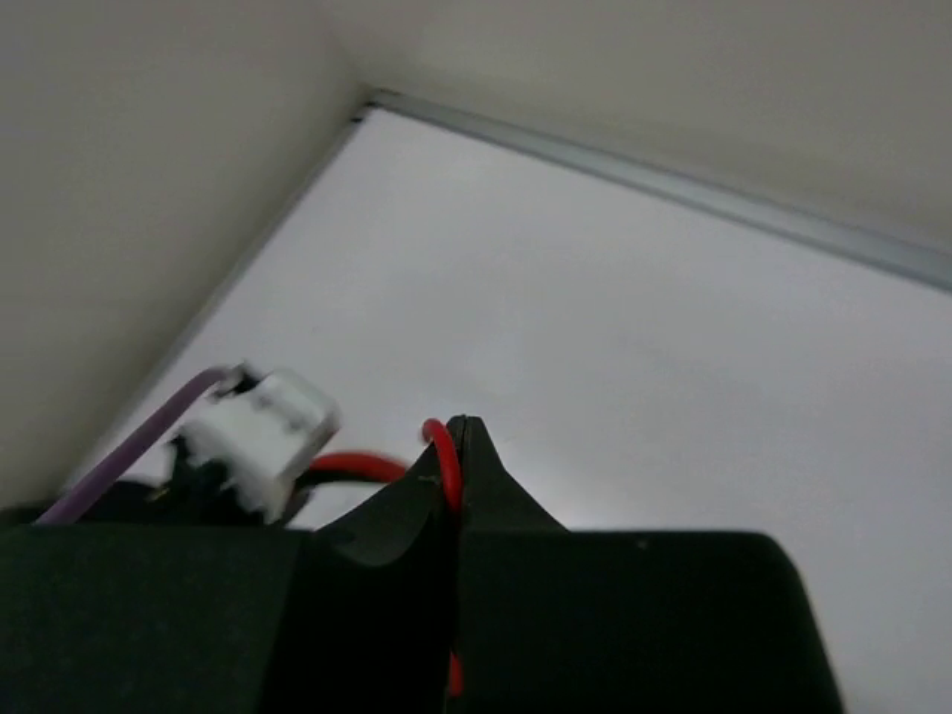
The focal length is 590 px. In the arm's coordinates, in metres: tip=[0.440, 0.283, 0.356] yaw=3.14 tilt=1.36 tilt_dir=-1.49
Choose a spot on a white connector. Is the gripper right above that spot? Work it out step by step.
White connector: at (265, 432)
Spot straight below the gripper: (638, 575)
Gap right in the image ≈ -0.140 m
Gap up in the image ≈ 0.043 m
Image right, in the arm's axes = (cos(yaw), sin(yaw)) = (cos(3.14), sin(3.14)) = (-1.000, 0.002)
Image up, in the arm's axes = (-sin(yaw), cos(yaw)) = (-0.002, -1.000)
Move = gap right * image right + gap up * image up = -0.140 * (-1.000, 0.002) + 0.043 * (-0.002, -1.000) = (0.140, -0.043) m
Target = tip + move = (0.440, 0.283) + (0.140, -0.043) = (0.580, 0.240) m
Distance to move = sqrt(0.140^2 + (-0.043)^2) = 0.146 m
Lined up (within 0.02 m)? 0.146 >= 0.02, so no
